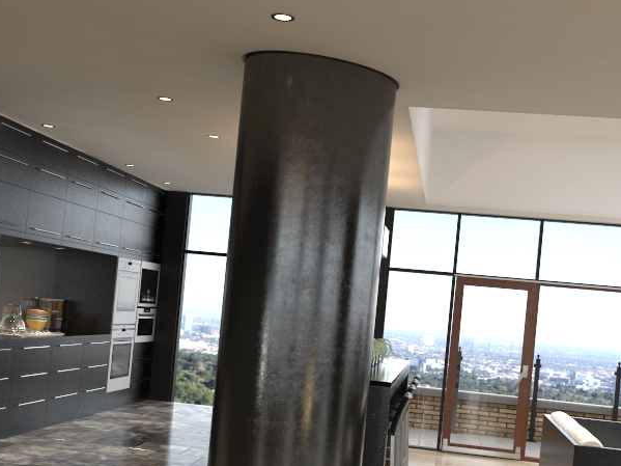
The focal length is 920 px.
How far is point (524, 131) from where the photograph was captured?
32.4ft

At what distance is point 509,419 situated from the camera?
402 inches

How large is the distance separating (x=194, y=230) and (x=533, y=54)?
7286 mm

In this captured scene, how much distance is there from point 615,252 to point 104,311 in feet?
18.5

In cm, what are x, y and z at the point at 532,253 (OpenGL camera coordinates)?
(251, -24, -1042)

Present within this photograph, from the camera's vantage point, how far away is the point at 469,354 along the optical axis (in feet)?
33.9

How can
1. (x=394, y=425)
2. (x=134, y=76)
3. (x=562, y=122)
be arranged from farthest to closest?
(x=562, y=122), (x=394, y=425), (x=134, y=76)

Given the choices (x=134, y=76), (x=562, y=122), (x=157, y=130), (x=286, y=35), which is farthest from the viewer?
(x=562, y=122)

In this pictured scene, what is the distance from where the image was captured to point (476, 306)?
1038 centimetres

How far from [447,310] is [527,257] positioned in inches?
42.4

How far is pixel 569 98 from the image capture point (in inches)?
193

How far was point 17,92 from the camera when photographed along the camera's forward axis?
6.08m

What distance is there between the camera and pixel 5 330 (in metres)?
7.77

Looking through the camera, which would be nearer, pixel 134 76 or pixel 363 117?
pixel 363 117

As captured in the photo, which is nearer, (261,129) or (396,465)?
(261,129)

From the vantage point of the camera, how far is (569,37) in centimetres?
391

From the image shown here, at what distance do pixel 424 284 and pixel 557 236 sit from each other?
158 cm

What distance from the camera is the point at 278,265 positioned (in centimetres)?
443

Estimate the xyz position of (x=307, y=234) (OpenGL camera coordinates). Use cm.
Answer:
(-2, -1, -447)

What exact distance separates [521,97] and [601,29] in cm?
121

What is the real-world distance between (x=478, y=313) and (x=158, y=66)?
6250mm

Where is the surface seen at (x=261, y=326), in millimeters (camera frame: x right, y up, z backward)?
(-236, -452, -4409)

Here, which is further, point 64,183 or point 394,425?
point 64,183
